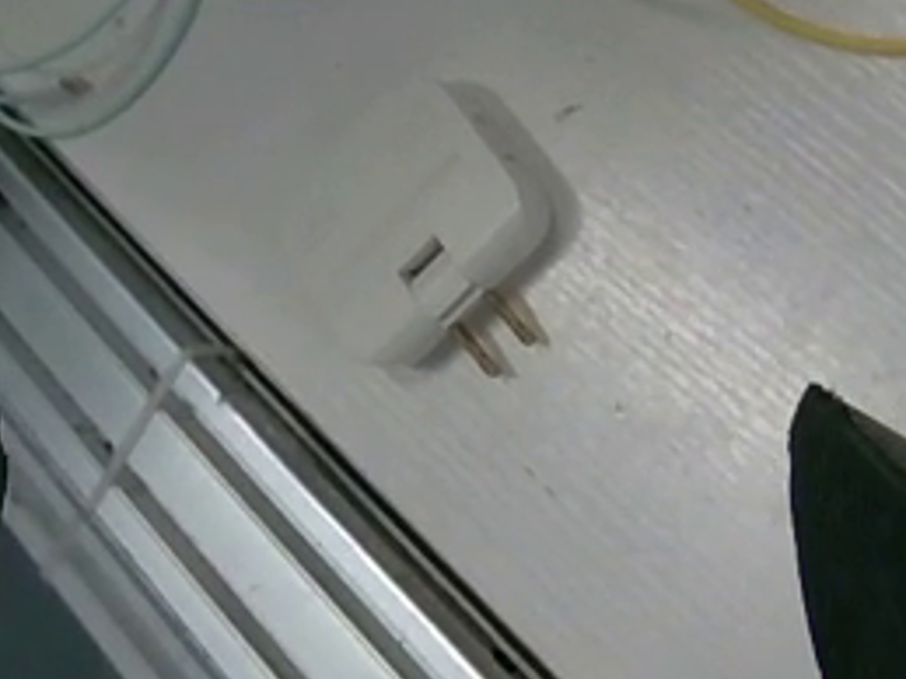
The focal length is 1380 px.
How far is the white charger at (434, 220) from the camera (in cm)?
34.6
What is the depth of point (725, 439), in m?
0.312
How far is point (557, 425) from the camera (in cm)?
33.5
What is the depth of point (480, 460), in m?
0.346
